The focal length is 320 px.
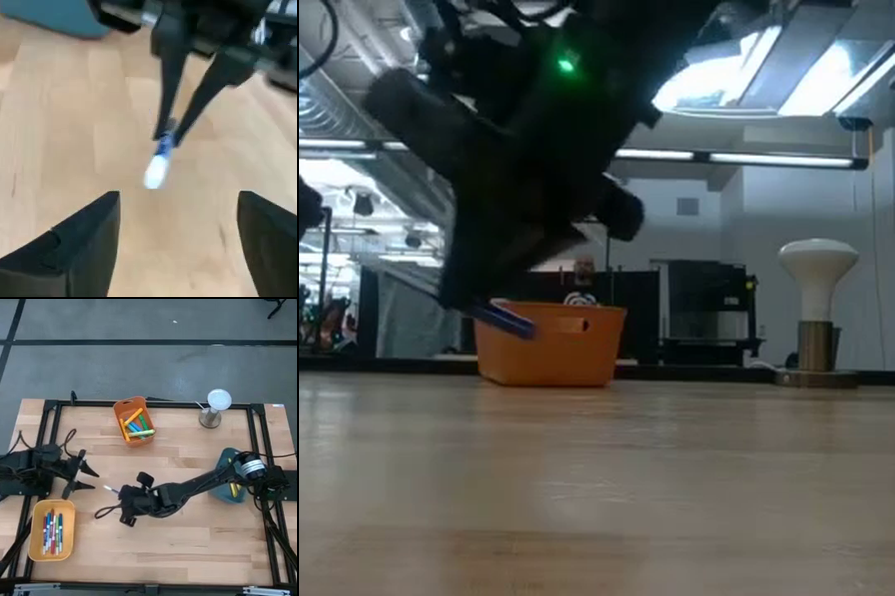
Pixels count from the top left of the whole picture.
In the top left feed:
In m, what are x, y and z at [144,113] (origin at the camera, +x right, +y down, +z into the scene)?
(-0.005, -0.041, 0.381)

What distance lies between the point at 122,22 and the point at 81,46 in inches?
9.35

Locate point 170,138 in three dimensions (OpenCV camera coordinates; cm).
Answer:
(1.6, -0.7, 24.1)

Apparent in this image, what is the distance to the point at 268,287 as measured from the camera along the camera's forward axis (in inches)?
3.25

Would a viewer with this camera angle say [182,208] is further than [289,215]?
Yes

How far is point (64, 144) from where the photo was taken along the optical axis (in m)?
0.312

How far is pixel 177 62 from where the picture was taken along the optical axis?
9.37 inches

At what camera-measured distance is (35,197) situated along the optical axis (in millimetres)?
256

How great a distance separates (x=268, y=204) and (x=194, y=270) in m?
0.157

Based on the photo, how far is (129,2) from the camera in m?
0.232

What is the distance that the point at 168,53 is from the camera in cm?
23.6

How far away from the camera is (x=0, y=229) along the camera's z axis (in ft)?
0.747

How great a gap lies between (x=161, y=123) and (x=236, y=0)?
0.325 feet

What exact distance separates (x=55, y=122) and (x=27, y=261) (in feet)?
0.950

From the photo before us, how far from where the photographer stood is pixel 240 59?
0.231 meters

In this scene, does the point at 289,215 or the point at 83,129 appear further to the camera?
the point at 83,129

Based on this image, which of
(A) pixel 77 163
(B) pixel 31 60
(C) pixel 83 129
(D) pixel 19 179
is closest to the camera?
(D) pixel 19 179

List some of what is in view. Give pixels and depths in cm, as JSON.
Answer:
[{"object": "marker", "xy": [159, 158], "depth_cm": 22.0}]
